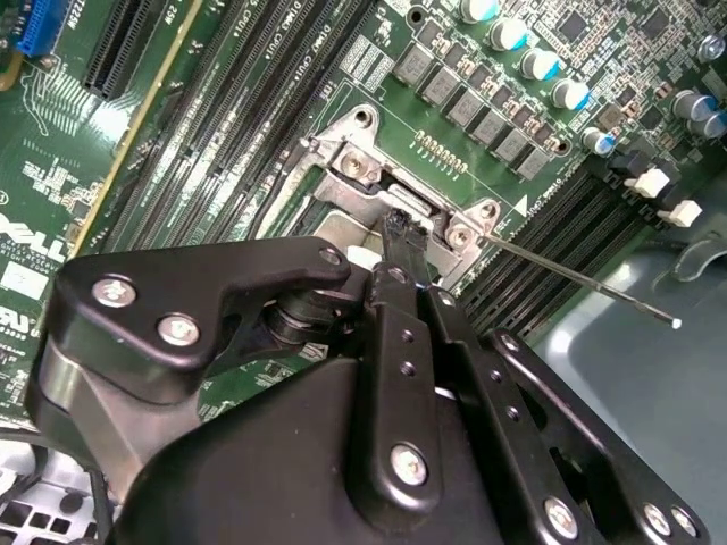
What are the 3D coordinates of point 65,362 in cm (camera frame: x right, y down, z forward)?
(-4.5, 1.4, 6.7)

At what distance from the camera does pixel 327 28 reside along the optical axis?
128 mm

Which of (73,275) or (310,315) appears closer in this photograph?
(73,275)

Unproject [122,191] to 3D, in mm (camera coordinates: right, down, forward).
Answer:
(-78, -26, 145)

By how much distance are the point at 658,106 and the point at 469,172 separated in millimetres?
66

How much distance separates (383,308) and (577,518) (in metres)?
0.052

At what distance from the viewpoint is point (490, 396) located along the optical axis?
0.286 ft

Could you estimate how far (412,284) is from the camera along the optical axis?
0.125m

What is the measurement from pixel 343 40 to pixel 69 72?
8.0cm

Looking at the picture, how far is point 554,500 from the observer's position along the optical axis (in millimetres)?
69

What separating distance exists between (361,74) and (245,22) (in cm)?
3.6

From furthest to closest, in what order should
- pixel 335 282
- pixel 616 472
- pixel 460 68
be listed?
pixel 460 68, pixel 335 282, pixel 616 472

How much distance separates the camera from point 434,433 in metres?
0.072

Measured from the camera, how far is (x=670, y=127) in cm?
15.4

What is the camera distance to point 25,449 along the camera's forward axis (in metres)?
0.217

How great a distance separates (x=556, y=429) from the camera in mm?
104

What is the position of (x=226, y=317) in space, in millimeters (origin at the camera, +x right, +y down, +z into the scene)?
(-28, 10, 93)

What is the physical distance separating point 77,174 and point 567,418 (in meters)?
0.158

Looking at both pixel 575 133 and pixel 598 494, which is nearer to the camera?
pixel 598 494

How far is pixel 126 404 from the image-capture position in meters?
0.065

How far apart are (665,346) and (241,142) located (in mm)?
160

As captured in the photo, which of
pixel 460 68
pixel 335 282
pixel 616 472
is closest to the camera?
pixel 616 472

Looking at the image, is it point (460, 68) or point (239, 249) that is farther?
point (460, 68)
